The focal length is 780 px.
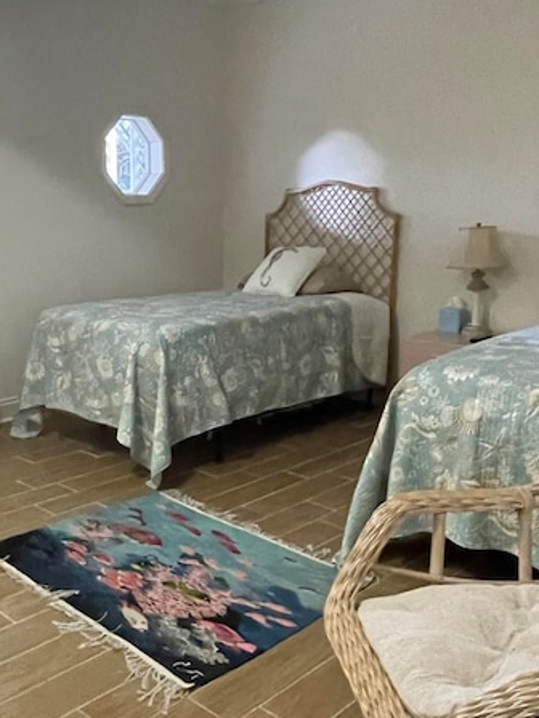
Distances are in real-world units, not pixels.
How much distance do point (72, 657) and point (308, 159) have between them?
12.3 feet

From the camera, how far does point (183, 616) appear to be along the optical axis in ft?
7.83

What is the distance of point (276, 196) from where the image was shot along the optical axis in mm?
5312

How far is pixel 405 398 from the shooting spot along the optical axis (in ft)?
9.01

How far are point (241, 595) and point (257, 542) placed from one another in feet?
1.34

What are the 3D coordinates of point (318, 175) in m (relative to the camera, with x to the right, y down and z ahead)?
(0.30, -1.17, 5.09)

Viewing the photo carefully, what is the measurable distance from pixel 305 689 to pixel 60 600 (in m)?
0.85

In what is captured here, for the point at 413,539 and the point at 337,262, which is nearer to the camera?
the point at 413,539

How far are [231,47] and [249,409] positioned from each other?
2821 mm

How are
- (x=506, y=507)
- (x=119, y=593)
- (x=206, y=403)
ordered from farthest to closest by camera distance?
(x=206, y=403), (x=119, y=593), (x=506, y=507)

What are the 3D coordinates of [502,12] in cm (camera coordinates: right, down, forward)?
(119, -180, 426)

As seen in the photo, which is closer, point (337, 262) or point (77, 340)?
point (77, 340)

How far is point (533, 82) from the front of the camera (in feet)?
13.8

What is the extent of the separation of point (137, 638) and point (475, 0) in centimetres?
373

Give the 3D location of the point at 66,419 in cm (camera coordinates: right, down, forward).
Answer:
(-119, 35, 443)

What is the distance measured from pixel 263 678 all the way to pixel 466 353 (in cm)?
141

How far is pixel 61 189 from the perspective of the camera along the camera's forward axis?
4.49 m

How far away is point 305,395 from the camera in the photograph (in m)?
4.20

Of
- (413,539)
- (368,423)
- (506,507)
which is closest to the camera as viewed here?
(506,507)

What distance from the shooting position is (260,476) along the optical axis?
3.65m

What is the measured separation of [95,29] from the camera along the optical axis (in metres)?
4.53

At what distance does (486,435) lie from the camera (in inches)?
103
